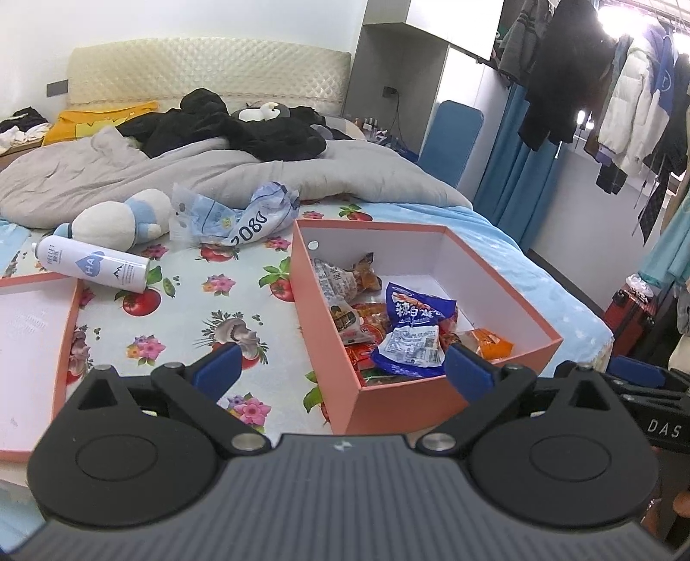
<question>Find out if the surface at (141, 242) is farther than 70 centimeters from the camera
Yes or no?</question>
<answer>no</answer>
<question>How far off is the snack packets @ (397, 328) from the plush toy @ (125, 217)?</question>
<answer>about 49.4 centimeters</answer>
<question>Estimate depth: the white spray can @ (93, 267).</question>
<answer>about 38.8 centimeters</answer>
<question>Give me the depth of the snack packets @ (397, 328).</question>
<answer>about 43.9 centimeters</answer>
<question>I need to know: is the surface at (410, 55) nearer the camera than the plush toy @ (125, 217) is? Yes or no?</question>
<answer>no</answer>
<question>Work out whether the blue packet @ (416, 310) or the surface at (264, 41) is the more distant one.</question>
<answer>the surface at (264, 41)</answer>
